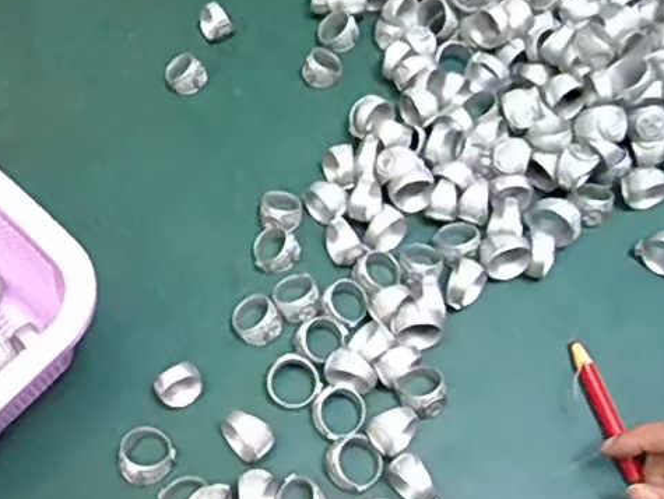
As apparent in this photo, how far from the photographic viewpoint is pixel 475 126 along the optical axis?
1.549 feet

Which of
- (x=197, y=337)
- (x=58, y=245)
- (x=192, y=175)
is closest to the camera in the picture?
(x=58, y=245)

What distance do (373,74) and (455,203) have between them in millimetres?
113

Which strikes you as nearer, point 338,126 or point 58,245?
point 58,245

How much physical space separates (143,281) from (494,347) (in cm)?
19.6

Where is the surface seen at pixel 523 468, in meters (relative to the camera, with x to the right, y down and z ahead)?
(0.094, 0.108, 0.402)

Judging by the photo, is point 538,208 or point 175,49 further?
point 175,49

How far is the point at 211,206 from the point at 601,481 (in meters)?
0.260

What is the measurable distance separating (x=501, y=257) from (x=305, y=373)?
0.407ft

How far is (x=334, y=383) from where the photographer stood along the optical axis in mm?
416

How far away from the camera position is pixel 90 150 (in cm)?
50.6

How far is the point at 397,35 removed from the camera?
51.3 centimetres

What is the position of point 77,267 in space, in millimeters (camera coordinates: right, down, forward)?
(-121, 9, 384)

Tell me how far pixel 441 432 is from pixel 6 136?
12.77 inches

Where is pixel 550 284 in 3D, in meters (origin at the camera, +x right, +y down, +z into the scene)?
(0.120, 0.019, 0.448)

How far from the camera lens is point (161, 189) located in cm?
48.9

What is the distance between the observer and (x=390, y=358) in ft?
1.358

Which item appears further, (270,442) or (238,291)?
(238,291)

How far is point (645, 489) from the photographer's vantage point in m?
0.370

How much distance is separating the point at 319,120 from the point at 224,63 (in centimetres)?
8.4

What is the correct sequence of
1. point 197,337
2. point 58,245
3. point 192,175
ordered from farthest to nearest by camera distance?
1. point 192,175
2. point 197,337
3. point 58,245

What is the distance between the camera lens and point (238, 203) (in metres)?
0.483

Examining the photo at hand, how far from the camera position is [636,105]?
463 millimetres
